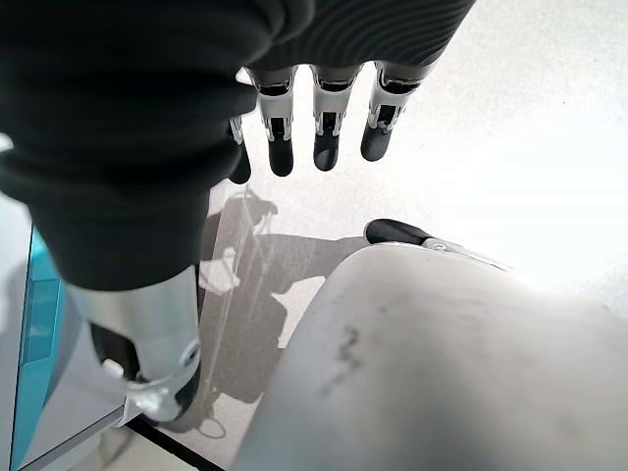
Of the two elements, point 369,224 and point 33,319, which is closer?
point 33,319

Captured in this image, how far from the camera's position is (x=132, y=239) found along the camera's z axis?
1.87 inches

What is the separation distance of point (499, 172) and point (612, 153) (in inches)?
6.53

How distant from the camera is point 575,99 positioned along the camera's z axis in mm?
498

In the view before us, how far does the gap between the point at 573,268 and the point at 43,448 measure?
934 millimetres

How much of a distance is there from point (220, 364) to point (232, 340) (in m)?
0.08

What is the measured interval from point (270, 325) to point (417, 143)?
520mm

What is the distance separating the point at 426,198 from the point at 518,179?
0.16m

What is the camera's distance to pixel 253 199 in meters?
0.71

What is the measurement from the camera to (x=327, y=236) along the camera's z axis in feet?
2.18

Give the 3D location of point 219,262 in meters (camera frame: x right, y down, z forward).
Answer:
(-0.224, 0.060, 0.752)

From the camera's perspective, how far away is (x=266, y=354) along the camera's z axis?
0.75 meters

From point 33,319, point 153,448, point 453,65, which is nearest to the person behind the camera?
point 33,319

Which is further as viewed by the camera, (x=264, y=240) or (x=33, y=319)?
(x=264, y=240)

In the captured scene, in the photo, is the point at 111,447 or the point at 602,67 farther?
the point at 111,447

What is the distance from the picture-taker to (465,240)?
576 millimetres

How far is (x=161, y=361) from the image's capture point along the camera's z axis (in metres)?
0.06

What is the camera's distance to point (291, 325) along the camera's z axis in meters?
0.72

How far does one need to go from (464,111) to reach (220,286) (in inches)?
25.66

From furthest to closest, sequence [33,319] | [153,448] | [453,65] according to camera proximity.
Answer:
1. [153,448]
2. [453,65]
3. [33,319]

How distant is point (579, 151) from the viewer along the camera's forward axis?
506mm

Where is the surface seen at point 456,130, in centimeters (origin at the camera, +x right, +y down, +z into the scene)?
(27.2, -20.0, 55.8)

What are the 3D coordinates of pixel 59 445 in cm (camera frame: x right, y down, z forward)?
(-41.7, 34.7, 50.1)
